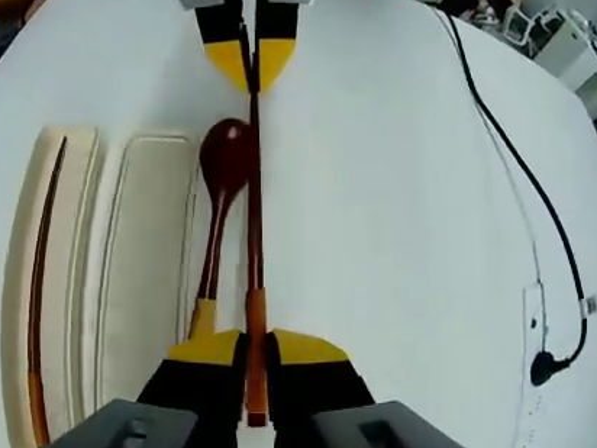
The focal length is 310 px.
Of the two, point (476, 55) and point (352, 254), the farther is point (476, 55).
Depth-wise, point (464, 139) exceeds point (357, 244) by 2.7 in.
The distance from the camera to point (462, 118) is 11.4 in.
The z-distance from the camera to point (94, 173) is 7.0 in.
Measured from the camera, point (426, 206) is 9.3 in away.
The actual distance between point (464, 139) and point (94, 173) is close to 13.3 in.
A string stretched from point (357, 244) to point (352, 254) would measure 0.3 in.
